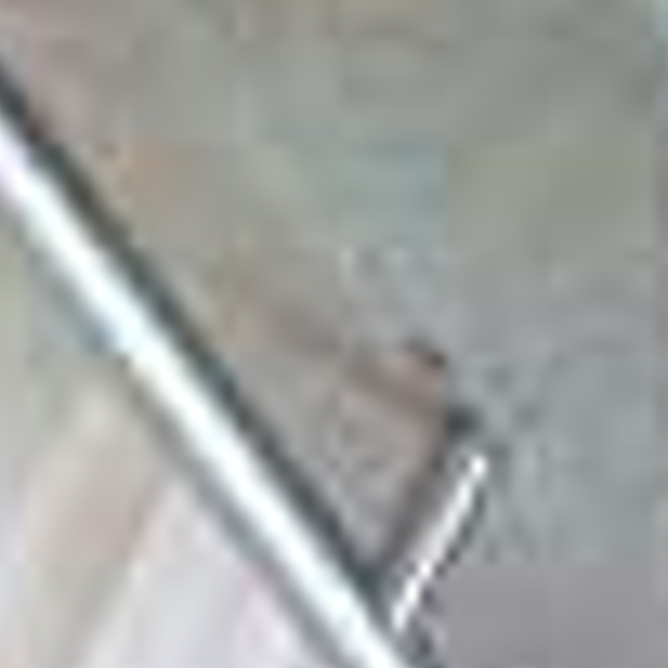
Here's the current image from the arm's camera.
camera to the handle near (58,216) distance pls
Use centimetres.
The depth is 22 centimetres.
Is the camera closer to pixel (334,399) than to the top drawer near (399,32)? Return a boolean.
False
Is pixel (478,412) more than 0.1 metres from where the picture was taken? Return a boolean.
True
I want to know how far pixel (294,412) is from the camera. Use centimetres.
Approximately 34 centimetres.
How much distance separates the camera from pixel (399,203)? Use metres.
About 0.21 metres.
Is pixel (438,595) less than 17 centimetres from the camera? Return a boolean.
False
